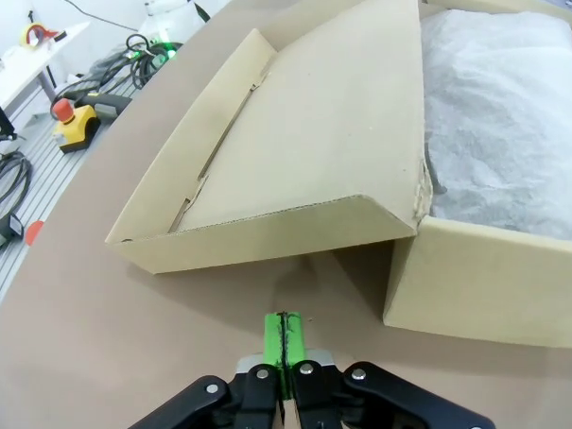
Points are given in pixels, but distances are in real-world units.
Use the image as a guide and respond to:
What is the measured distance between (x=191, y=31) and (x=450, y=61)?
0.662 metres

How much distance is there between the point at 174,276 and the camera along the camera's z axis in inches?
10.01

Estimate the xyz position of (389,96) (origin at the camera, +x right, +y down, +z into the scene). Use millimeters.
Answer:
(55, -62, 169)

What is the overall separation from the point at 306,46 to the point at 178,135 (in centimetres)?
17.4

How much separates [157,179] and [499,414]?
31.1cm

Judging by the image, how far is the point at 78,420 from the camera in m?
0.190

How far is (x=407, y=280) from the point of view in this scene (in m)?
0.147

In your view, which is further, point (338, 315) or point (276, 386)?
point (338, 315)

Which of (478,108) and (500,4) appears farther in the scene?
(500,4)

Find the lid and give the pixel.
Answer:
(305, 144)

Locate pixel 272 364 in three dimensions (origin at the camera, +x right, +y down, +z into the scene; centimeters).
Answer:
(-0.4, 4.9, 10.4)

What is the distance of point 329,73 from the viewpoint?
0.827 feet

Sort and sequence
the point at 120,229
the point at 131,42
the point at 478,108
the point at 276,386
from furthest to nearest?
the point at 131,42, the point at 120,229, the point at 478,108, the point at 276,386

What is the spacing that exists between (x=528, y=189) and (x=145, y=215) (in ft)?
0.887

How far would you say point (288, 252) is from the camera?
0.496 ft

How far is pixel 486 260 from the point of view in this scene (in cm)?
11.6

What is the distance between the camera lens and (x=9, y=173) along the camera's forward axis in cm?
62.7

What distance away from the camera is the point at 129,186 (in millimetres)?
324
